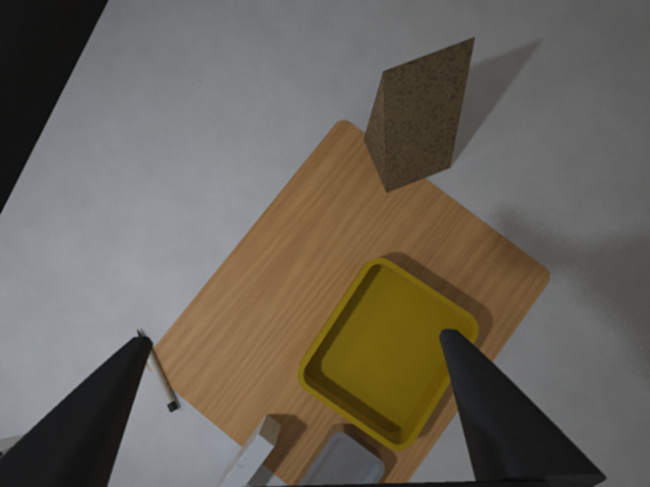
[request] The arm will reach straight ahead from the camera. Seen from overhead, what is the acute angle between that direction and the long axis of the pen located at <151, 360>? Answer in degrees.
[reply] 31
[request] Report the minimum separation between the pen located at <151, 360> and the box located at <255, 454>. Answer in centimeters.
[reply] 7.7
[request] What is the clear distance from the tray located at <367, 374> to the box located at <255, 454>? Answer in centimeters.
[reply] 5.0
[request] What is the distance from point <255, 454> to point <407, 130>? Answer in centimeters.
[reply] 32.7
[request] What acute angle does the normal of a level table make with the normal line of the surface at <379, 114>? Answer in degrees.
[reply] 90
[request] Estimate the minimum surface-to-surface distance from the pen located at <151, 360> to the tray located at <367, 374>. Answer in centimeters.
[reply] 13.1
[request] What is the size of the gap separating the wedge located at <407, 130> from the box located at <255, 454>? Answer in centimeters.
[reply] 26.8
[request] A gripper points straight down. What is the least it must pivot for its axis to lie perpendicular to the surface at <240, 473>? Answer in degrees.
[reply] 0
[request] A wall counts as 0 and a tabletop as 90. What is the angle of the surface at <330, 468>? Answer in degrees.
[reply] 90
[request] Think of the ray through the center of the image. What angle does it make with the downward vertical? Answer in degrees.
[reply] 6
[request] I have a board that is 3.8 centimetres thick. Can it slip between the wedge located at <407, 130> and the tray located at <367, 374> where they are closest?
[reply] yes
